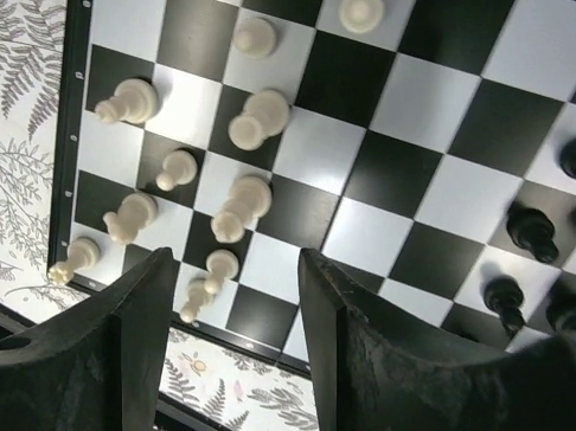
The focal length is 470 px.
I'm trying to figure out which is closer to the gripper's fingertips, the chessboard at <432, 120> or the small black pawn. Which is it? the chessboard
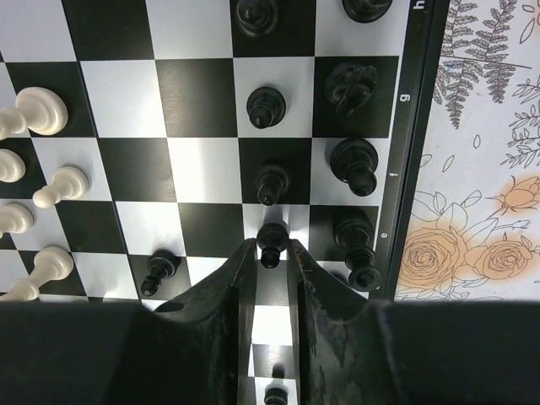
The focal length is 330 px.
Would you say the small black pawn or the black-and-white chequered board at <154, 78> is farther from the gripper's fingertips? the black-and-white chequered board
